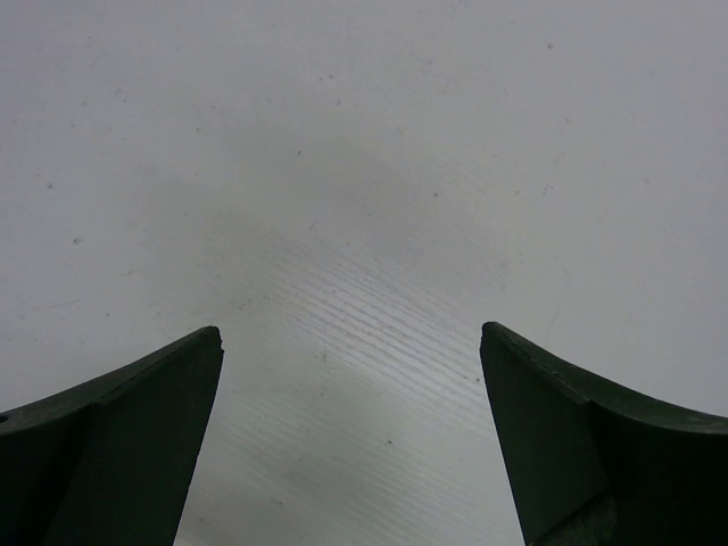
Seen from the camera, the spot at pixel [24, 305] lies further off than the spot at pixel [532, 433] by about 122mm.
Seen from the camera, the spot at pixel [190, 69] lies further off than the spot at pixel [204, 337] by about 136mm.
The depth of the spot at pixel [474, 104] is 297mm.
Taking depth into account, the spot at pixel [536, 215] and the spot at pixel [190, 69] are 231mm apart.
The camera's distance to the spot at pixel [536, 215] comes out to 284mm.
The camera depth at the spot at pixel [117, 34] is 268mm.
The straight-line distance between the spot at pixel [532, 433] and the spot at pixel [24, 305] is 244mm.
